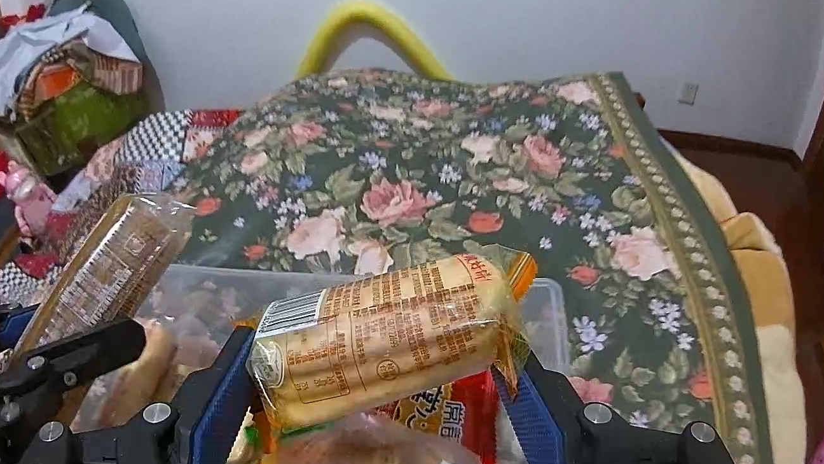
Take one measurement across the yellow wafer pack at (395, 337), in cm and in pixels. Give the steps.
Actual size ≈ 3.6 cm
Edges: (385, 273), (405, 397)
Apparent size = sqrt((405 - 385)^2 + (397 - 273)^2) = 126 px
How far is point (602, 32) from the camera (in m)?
1.052
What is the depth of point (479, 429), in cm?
17.8
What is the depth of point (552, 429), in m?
0.069
